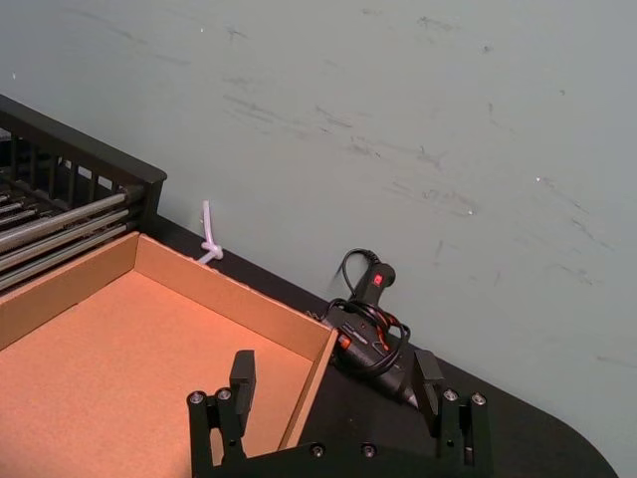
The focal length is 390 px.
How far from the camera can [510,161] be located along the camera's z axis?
0.345 metres

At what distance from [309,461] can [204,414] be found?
0.051 meters

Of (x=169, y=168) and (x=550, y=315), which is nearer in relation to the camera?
(x=550, y=315)

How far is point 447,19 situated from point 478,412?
1.011 ft

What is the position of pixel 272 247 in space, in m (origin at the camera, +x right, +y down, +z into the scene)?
(-0.055, 0.003, 0.446)

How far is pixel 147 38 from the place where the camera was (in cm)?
40.1

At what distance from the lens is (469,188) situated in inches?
14.28

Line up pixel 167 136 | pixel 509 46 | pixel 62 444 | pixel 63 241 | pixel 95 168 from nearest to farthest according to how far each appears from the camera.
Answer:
pixel 62 444 < pixel 63 241 < pixel 509 46 < pixel 95 168 < pixel 167 136

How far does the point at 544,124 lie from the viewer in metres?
0.326

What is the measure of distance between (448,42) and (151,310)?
1.106ft

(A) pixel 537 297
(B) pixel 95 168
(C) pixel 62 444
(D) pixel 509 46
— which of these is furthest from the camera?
(A) pixel 537 297

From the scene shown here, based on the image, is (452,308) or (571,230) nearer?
(571,230)

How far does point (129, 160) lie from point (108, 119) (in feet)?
0.441

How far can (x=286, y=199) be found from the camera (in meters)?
0.420

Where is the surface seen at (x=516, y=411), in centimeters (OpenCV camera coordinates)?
(19.7, 16.9, 39.2)

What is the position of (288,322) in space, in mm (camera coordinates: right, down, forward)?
(-28, 67, 341)

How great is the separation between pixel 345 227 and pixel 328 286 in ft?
0.243

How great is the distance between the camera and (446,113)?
1.135ft

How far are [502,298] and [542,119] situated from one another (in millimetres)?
172

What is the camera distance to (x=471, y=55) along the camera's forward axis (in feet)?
1.067

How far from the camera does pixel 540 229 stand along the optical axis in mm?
356

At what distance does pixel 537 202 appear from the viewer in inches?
13.76

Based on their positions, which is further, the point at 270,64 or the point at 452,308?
the point at 452,308
